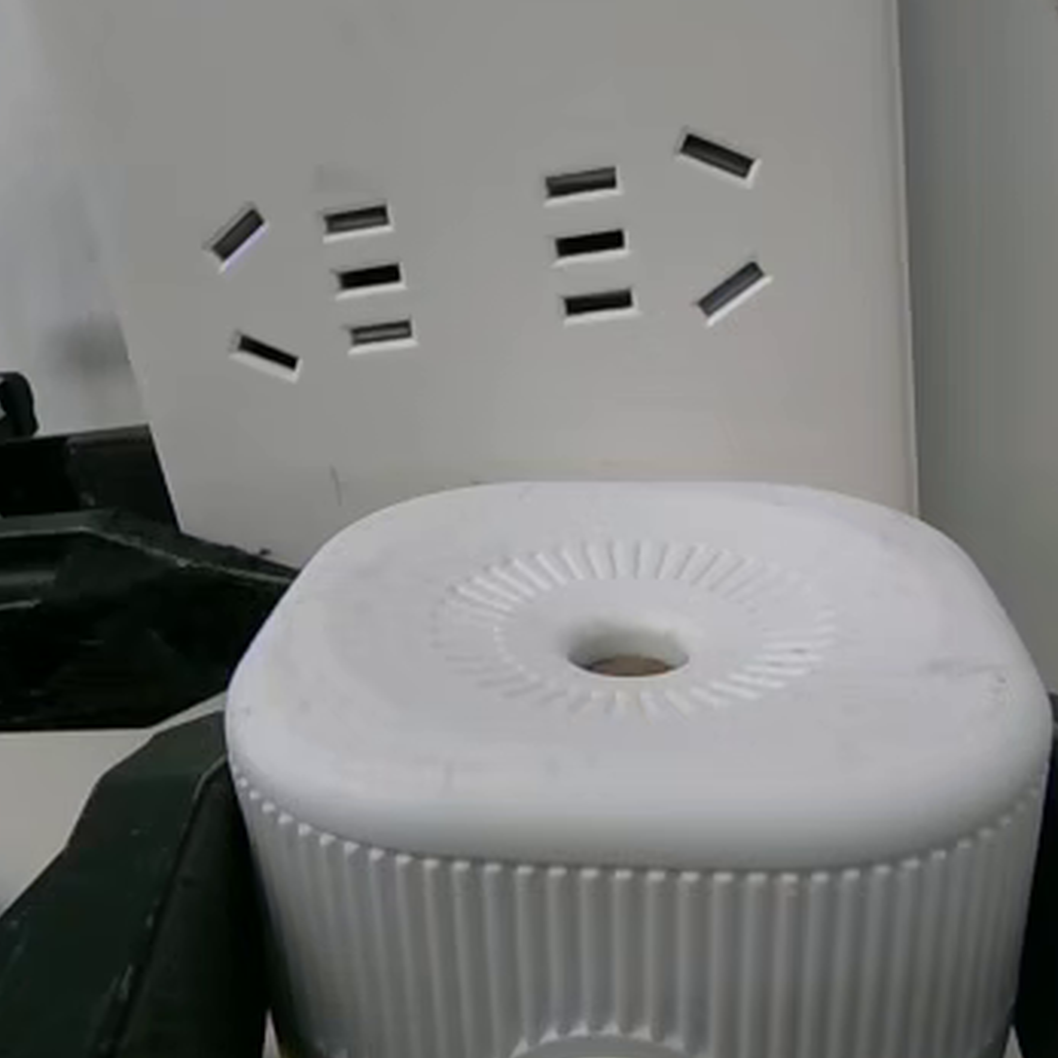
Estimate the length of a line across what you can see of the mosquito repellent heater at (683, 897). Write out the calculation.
Real span ≈ 4.8 cm
Edge pixels: (263, 897), (1029, 897)
Span in pixels = 1029 - 263 = 766 px
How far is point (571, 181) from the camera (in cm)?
11.1
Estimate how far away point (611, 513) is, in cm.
10.6
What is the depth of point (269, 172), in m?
0.115
